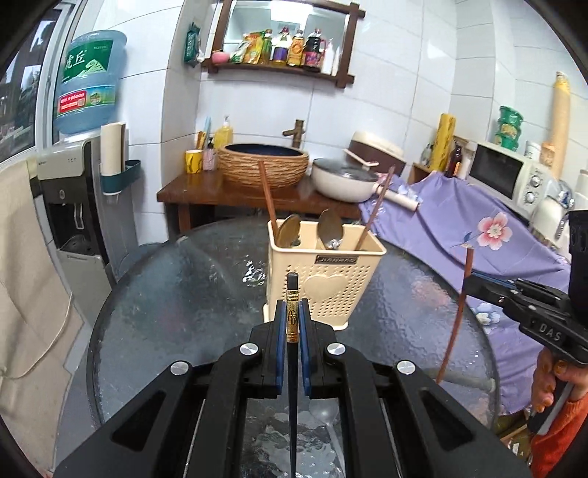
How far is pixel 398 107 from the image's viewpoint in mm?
1015

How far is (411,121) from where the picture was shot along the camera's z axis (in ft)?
3.484

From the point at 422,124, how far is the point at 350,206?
851mm

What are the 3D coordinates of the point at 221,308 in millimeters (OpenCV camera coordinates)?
(-119, 101, 351)

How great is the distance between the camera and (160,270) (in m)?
0.395

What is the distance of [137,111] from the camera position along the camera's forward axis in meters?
0.591

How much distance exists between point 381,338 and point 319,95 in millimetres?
1141

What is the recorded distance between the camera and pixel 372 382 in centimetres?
6.1

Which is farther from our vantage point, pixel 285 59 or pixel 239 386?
pixel 285 59

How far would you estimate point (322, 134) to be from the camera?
1098mm

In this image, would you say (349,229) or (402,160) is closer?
(349,229)

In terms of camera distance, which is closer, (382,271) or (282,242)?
(282,242)

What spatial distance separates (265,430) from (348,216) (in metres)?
0.768

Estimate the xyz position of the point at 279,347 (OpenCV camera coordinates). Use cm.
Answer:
(-0.5, 4.0, 8.5)

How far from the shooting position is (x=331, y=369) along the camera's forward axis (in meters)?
0.073

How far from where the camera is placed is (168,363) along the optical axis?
0.244 metres

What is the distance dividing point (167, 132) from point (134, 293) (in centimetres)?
69.0

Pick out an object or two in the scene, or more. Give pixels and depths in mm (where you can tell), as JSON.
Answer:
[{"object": "water dispenser", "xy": [70, 206]}, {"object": "woven basin", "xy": [286, 167], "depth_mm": 788}, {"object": "cream utensil holder", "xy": [327, 279], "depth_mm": 274}, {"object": "purple floral cloth", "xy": [459, 220], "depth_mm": 782}, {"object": "lidded white pan", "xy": [345, 180], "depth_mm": 785}, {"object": "black chopstick", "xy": [293, 367]}]
